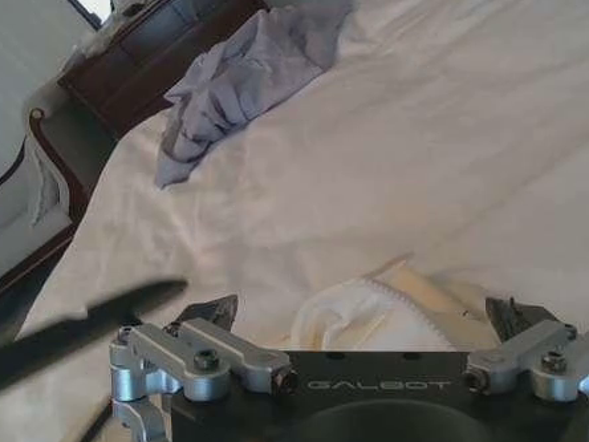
| the cream collar near 364,303 z distance from camera | 0.296 m |
| distance between the point at 330,270 and the point at 304,201 | 0.129 m |
| closer to viewer the point at 430,32 vs the point at 531,179 | the point at 531,179 |
| depth gap the point at 265,118 vs the point at 330,270 | 0.396 m |
| Euclidean distance the cream collar near 364,303 to the point at 265,118 | 0.635 m |
| closer one (the point at 304,201, the point at 189,194) | the point at 304,201 |
